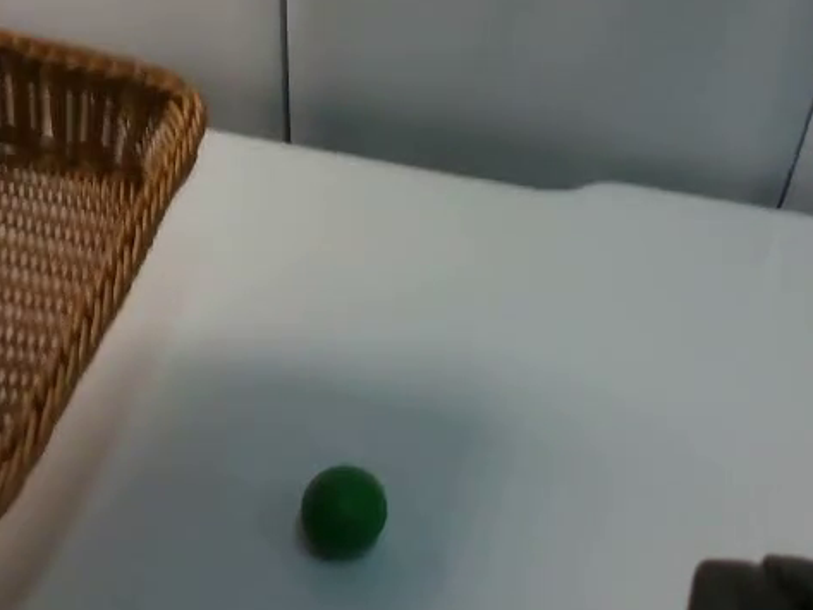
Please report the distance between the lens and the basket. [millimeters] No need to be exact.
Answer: 595
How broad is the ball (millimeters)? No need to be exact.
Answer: 44
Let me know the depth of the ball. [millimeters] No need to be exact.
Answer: 521
